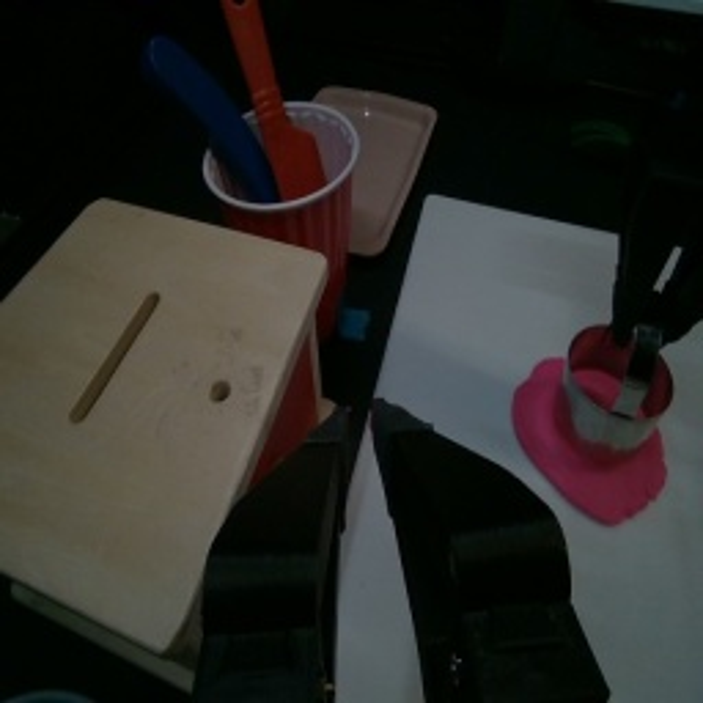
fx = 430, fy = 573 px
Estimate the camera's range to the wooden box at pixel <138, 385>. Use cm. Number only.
17.5
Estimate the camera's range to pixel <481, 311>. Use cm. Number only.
33.1
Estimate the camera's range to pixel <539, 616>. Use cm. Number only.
7.1
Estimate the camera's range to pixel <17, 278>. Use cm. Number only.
37.6
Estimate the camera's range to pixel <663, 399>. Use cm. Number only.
22.3
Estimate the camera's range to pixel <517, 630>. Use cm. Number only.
6.9
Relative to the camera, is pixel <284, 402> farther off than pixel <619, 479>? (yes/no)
No
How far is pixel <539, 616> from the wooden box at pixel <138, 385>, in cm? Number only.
15.9
